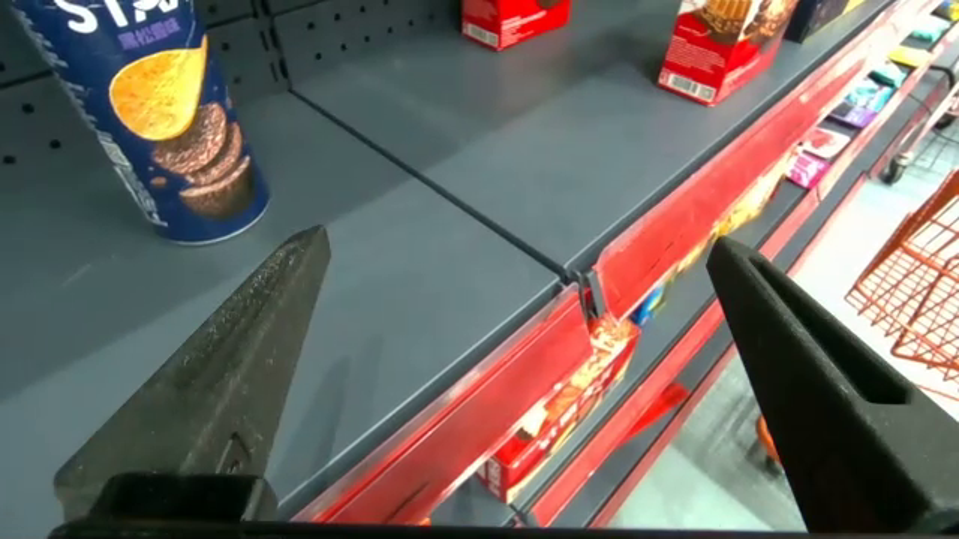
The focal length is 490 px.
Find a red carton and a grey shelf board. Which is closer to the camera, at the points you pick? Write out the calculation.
Red carton: at (487, 29), depth: about 44.3 cm
Grey shelf board: at (435, 289), depth: about 25.6 cm
Compare the depths: 25.6 < 44.3
Closer: grey shelf board
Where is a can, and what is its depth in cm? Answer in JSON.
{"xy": [125, 47], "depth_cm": 20.3}
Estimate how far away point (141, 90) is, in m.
0.216
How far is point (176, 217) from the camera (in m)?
0.267
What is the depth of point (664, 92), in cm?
39.3
